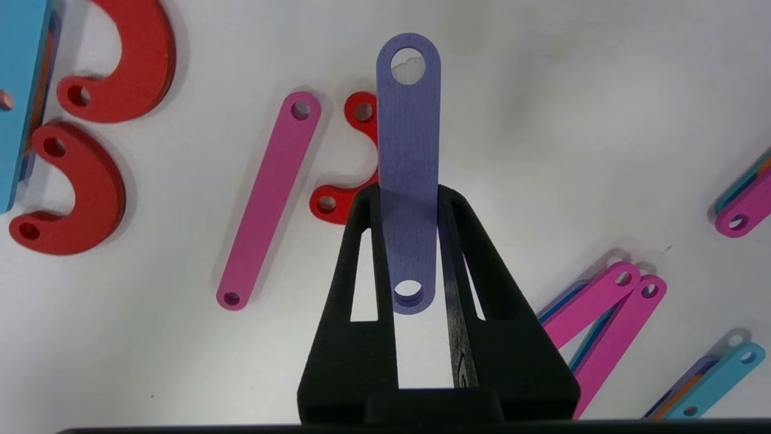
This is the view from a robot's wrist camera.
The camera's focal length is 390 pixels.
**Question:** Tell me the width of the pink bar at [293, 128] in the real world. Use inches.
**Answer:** Just about 0.7 in.

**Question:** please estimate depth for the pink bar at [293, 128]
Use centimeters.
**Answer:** About 18.7 cm.

